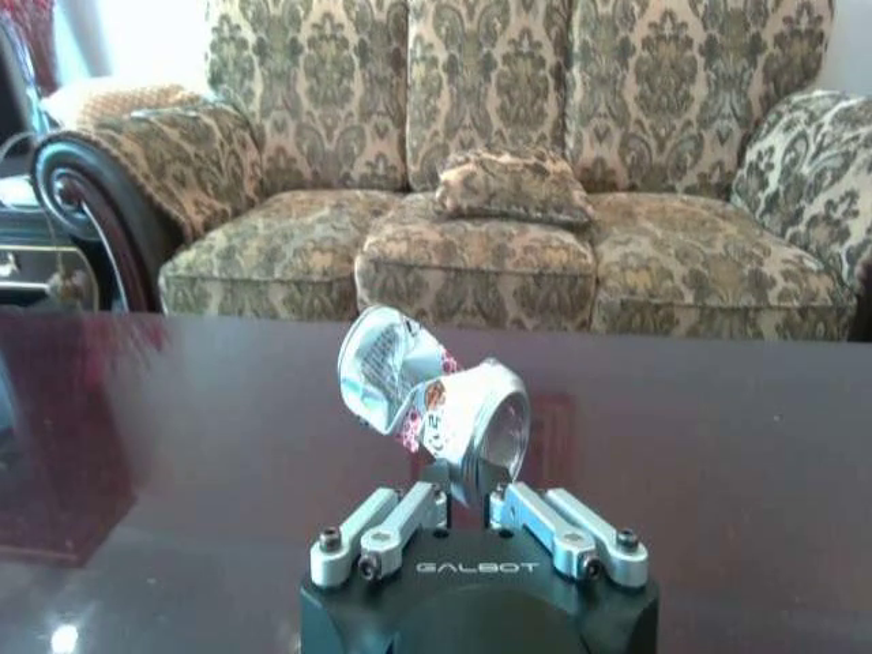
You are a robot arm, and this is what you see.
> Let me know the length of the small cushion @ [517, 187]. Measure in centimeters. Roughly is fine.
approx. 38 cm
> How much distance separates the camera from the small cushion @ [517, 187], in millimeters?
approx. 1146 mm
